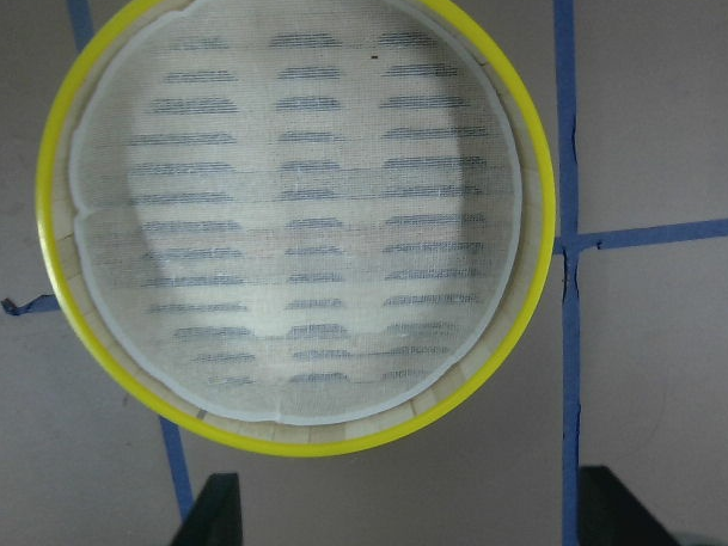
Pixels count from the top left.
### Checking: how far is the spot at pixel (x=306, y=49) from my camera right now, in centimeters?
Approximately 25.3 centimeters

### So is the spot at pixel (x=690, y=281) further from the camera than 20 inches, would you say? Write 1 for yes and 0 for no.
0

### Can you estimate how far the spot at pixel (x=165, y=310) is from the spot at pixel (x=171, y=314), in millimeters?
Approximately 4 millimeters

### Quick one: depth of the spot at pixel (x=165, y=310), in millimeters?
Approximately 285 millimeters

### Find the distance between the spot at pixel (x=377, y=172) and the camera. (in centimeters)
Approximately 26.9 centimeters

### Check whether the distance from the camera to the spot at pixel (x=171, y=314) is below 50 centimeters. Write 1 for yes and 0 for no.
1

